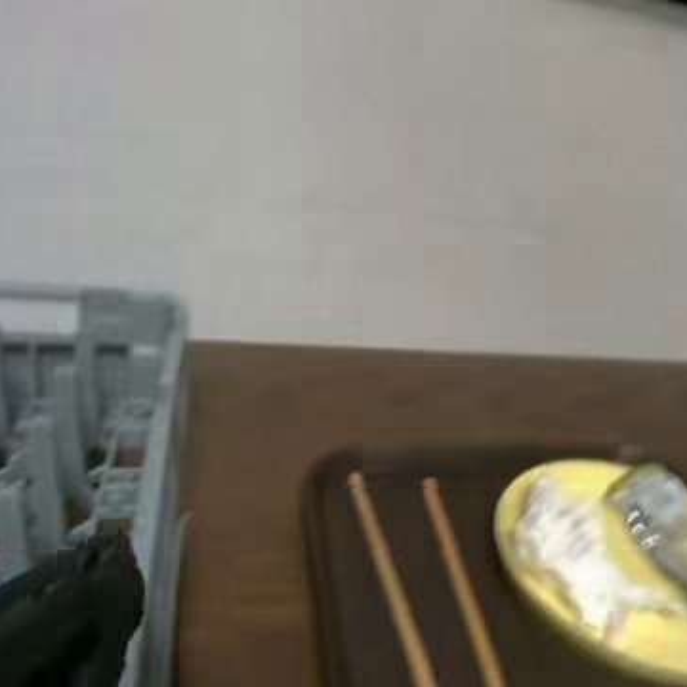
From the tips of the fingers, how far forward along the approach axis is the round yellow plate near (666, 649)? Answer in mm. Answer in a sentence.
Projected onto the approach axis, the distance from the fingertips to the round yellow plate near (666, 649) comes to 164 mm.
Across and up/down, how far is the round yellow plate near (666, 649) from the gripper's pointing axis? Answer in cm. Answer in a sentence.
The in-plane displacement from the gripper axis to the round yellow plate near (666, 649) amounts to 13.4 cm right and 23.2 cm down.
